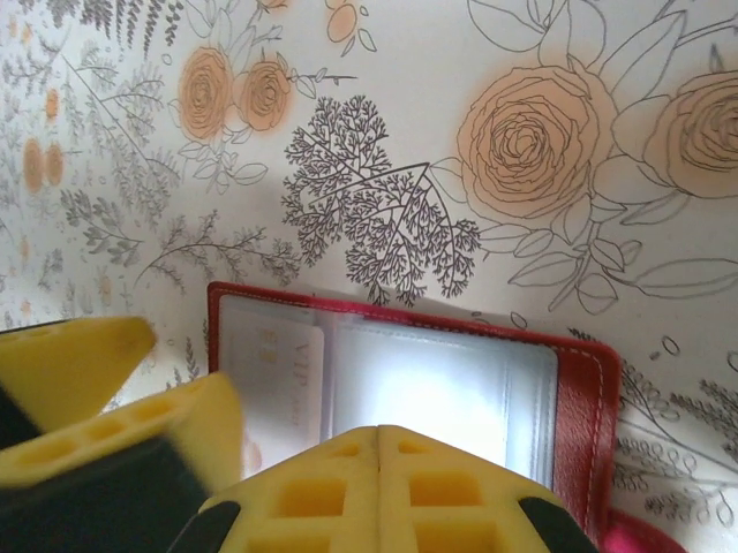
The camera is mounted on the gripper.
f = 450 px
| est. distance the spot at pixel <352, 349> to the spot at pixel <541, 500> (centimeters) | 9.4 |
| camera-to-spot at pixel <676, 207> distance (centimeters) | 9.8 |
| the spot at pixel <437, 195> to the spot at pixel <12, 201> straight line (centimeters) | 38.6 |
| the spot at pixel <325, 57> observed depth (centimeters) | 15.4 |
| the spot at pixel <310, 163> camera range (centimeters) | 16.1 |
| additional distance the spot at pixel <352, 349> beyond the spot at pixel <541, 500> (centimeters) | 8.9 |
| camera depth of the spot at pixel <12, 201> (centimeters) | 35.9 |
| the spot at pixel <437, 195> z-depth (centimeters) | 13.2 |
